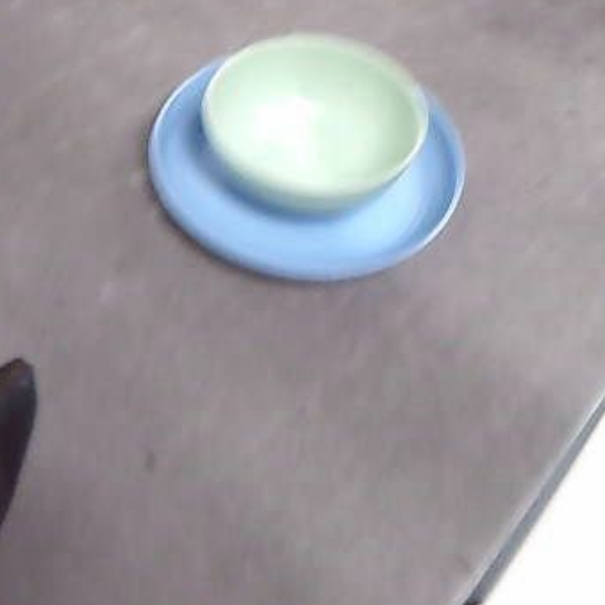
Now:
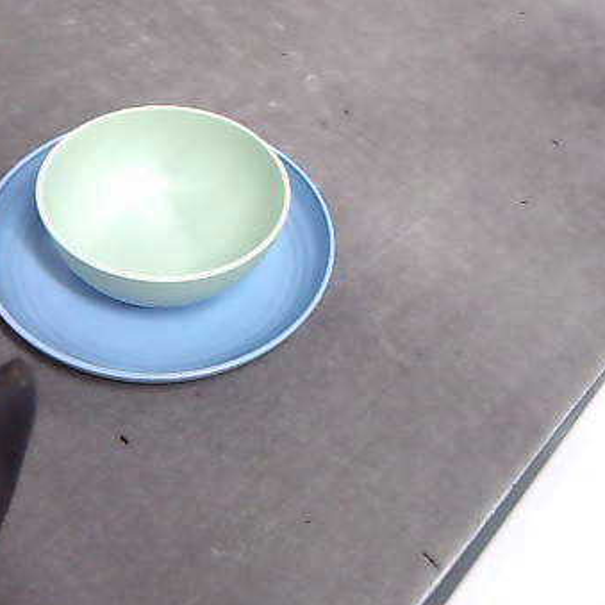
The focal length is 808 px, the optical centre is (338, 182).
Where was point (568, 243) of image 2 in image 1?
[589, 226]
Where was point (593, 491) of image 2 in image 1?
out of view
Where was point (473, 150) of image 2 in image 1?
[487, 130]
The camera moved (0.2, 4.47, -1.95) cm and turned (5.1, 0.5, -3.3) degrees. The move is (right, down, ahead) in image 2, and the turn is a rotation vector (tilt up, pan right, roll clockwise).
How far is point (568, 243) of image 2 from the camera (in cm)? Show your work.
In image 1: (589, 226)
Lens distortion: small
Without the rotation = (589, 226) rotated by (-5.1, -0.5, 3.3) degrees = (579, 313)
Shift in y = 313 - 243 = 70 px
Pixels from centre = 313 - 182 = 131 px
Depth = (focal length * move down - pixels from centre * move ahead) / shift = (808 * 4.47 - 131 * (-1.95)) / 70 = (3611.76 - (-255.45)) / 70 = 3867.21 / 70 = 55.2 cm
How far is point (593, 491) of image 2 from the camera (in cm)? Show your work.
In image 1: out of view, so can't triangulate
Estimated depth ≈ 43.0 cm
